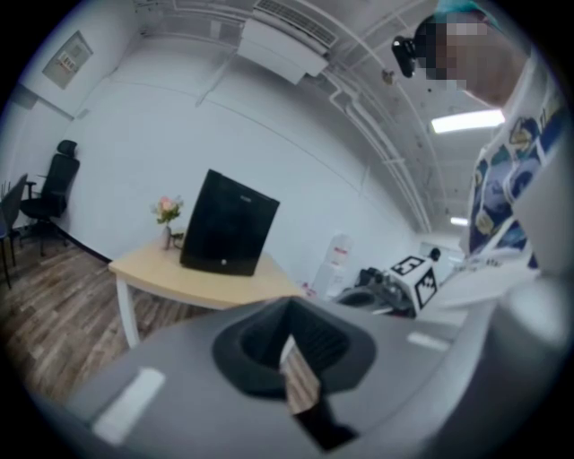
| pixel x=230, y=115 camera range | 46 in |
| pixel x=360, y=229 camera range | 89 in |
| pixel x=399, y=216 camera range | 116 in |
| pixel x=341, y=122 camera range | 71 in |
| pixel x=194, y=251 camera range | 22 in |
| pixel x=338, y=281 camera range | 71 in |
